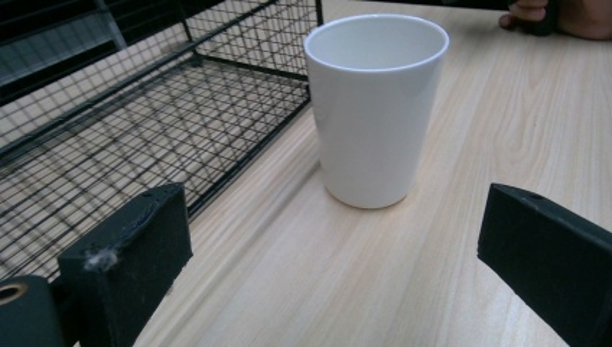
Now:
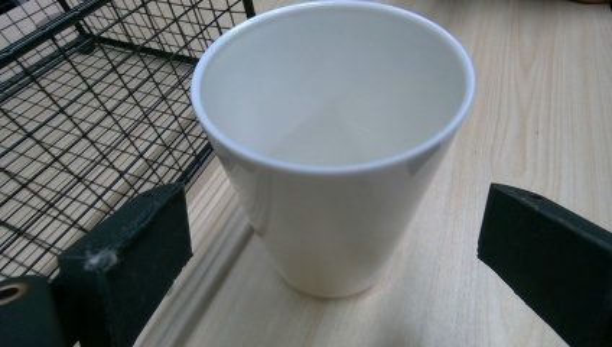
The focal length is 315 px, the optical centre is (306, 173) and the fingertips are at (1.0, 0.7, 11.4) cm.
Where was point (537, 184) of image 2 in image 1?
[529, 157]
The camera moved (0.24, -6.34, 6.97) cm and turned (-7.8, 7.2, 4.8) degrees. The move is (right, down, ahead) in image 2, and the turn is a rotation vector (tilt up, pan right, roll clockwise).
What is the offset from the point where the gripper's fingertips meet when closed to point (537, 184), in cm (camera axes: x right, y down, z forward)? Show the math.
Match in image 1: (529, 157)
Lens distortion: small
Without the rotation = (529, 157) rotated by (7.8, -7.2, -4.8) degrees = (474, 100)
Parallax in y = 100 − 184 = -84 px
Pixels from centre = 100 − 173 = -73 px
Depth = (focal length × move down − pixels from centre × move ahead) / parallax = (315 × (-6.34) − (-73) × 6.97) / (-84) = (-1997.1 − (-508.81)) / (-84) = -1488.29 / (-84) = 17.7 cm
Right of the camera ≈ 13.2 cm
Down from the camera ≈ 0.6 cm
From the fingertips = (right, down, depth) − fingertips = (13.2, 0.6, 17.7) − (1.0, 0.7, 11.4) = (12.2, -0.1, 6.3) cm
Between the fingers? no
